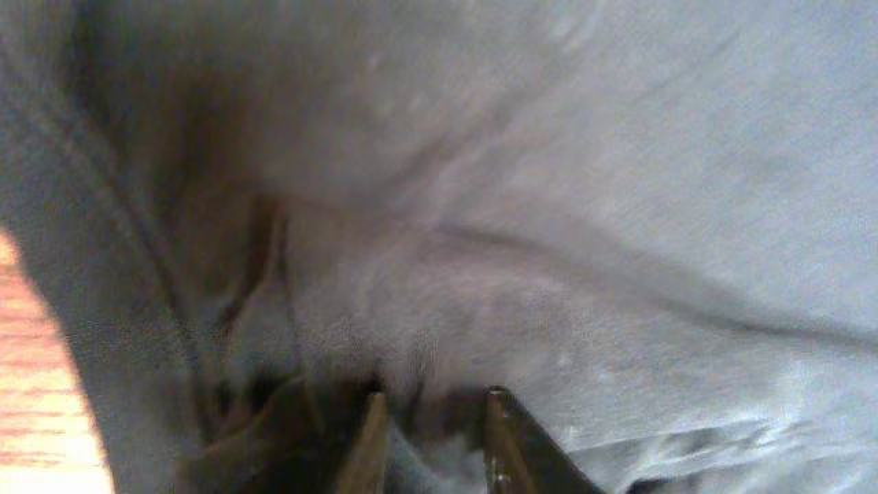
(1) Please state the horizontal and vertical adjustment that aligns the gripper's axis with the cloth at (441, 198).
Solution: 0.1 cm right, then 3.7 cm up.
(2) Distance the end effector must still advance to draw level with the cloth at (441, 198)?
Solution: Roughly 2.7 cm.
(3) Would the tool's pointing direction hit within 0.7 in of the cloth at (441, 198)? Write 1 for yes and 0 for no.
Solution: 0
